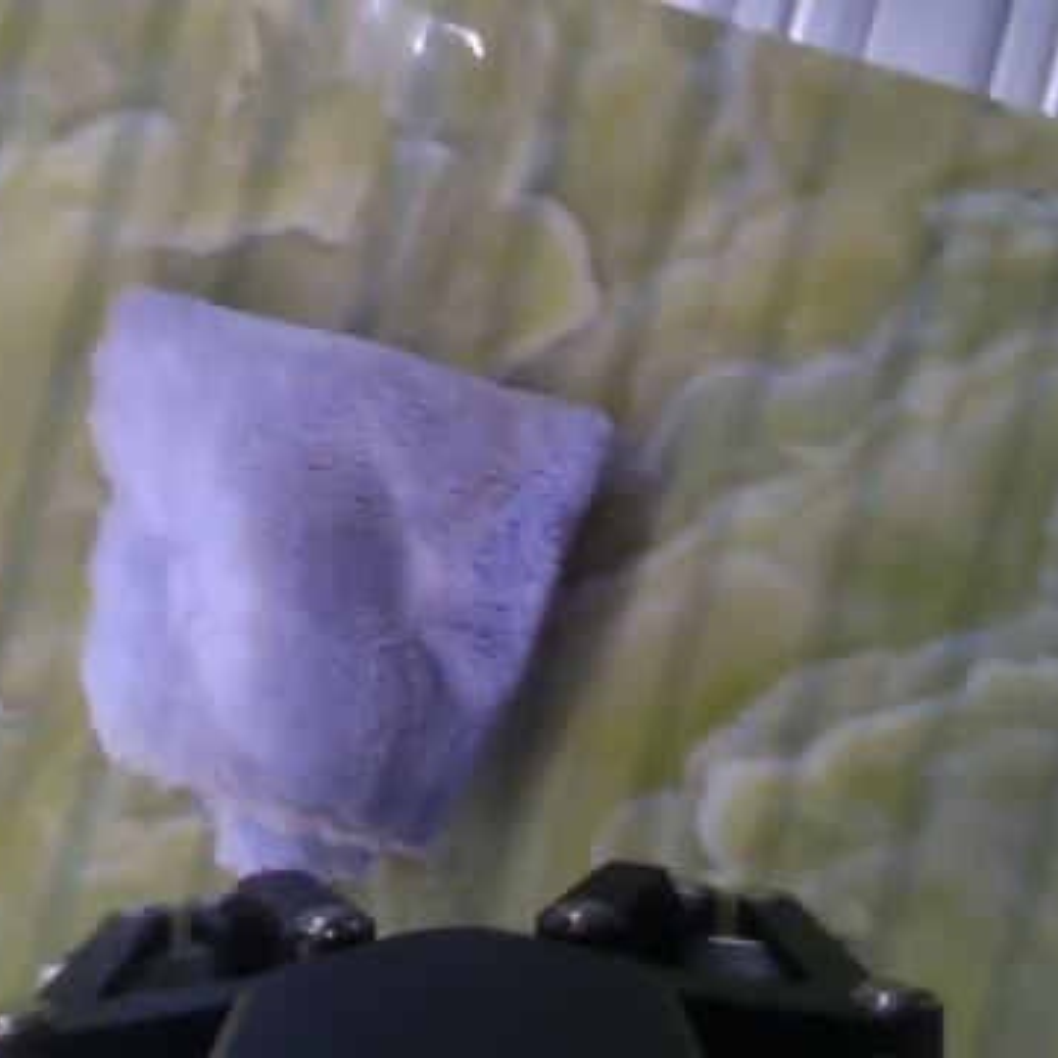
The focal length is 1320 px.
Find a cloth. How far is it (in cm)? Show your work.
Location: (351, 489)
Opposite edges: (214, 852), (369, 343)
Apparent span = sqrt((369 - 214)^2 + (852 - 343)^2) = 532 px
Physical span ≈ 14.8 cm
Depth = focal length * physical span / apparent span = 1320 * 14.8 / 532 = 36.7 cm
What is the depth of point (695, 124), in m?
0.398
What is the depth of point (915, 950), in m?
0.401
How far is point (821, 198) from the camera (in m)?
0.398
